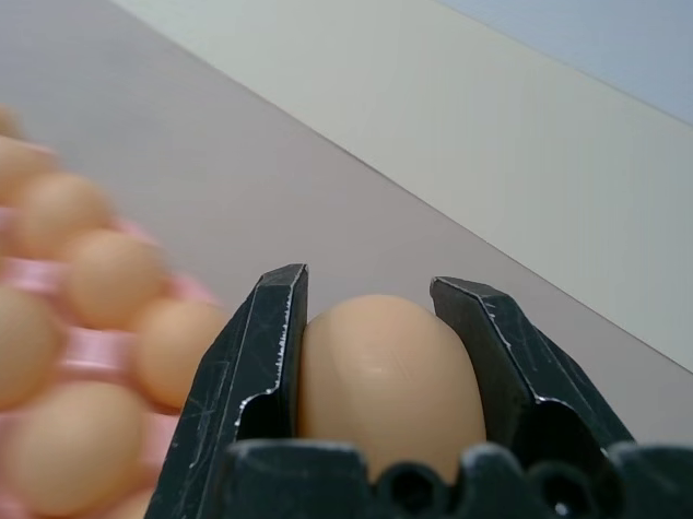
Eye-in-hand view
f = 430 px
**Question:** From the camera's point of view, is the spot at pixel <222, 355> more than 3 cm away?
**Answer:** yes

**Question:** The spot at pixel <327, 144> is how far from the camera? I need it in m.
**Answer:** It's 0.332 m away.

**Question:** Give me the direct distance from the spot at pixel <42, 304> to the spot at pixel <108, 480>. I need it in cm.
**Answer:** 6.9 cm

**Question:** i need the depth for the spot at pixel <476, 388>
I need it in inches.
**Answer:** I'd estimate 2.9 in.

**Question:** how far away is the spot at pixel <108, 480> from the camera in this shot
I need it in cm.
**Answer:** Around 12.9 cm.

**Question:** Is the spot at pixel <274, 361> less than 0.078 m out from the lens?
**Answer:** yes

